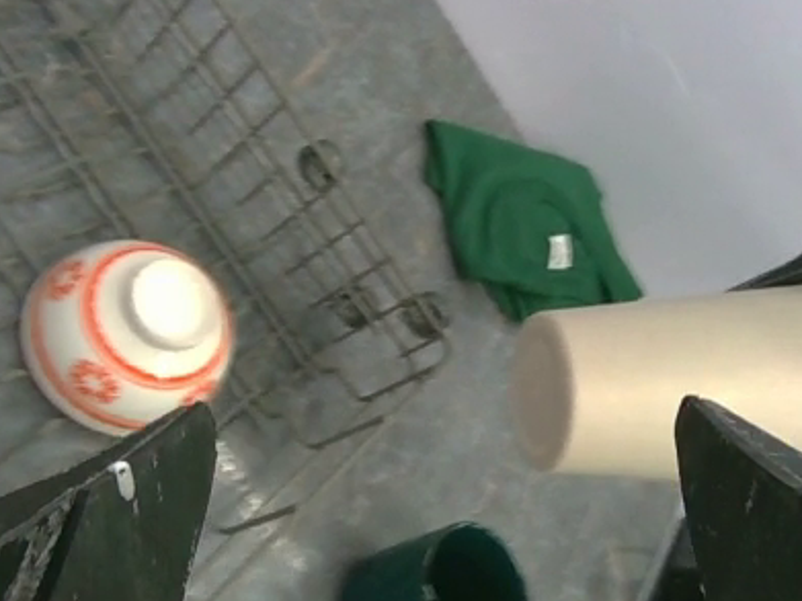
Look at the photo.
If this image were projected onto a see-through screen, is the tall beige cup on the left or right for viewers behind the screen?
left

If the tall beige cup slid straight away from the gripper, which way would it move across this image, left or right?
right

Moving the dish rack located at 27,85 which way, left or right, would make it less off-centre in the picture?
right

